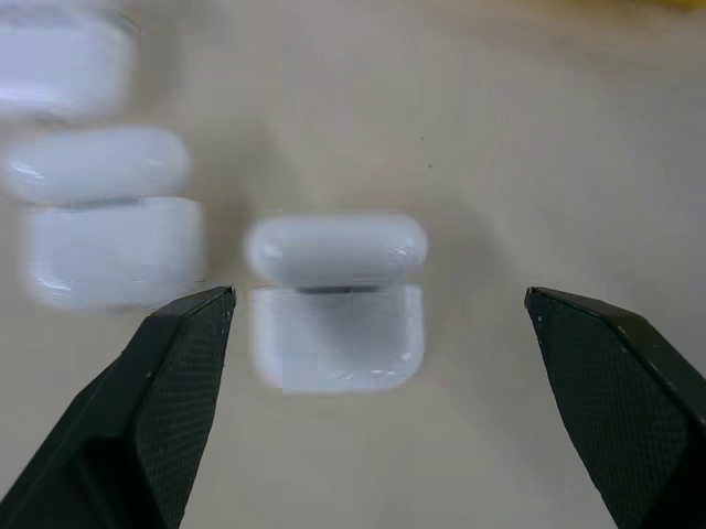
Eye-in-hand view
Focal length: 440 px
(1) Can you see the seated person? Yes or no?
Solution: No
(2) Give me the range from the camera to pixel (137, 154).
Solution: 114 millimetres
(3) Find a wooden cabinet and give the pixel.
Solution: Not in frame
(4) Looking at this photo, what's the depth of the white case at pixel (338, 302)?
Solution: 112 millimetres
